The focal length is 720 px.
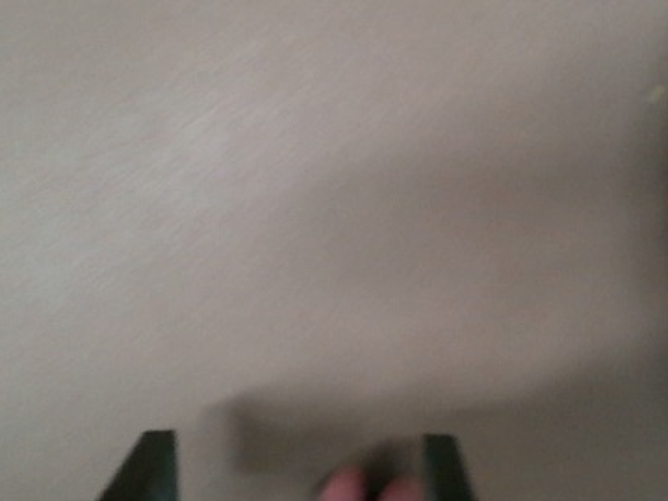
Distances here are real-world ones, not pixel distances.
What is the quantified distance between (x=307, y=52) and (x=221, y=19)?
0.072ft

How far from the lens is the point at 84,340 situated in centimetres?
18.1

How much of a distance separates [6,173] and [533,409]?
0.139 meters

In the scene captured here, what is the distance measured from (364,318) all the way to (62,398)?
0.261ft

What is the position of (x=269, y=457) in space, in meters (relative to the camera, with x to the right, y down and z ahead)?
(-0.015, 0.050, 0.178)

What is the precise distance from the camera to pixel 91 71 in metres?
0.172

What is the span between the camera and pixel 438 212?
6.48 inches

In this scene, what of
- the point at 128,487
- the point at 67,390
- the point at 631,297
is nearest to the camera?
the point at 128,487

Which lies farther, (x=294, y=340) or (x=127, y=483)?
(x=294, y=340)

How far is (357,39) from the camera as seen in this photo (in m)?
0.162

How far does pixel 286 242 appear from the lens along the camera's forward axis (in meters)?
0.170

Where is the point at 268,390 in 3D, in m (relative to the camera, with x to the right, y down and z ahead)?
(-0.016, 0.034, 0.176)

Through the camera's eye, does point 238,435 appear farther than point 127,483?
Yes

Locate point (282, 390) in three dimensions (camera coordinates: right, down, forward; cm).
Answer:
(-1.2, 3.3, 17.5)

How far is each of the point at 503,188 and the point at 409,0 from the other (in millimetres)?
48

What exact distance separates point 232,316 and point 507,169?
2.89 inches

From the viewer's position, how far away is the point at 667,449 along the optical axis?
16.4 centimetres

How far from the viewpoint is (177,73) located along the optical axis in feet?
0.555

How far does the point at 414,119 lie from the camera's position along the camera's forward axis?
0.163 metres

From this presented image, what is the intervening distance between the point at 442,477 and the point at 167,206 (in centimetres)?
8.8

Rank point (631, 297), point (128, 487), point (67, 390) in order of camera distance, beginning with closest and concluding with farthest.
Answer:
point (128, 487) → point (631, 297) → point (67, 390)

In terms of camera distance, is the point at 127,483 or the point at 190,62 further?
the point at 190,62

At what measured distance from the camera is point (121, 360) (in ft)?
0.590
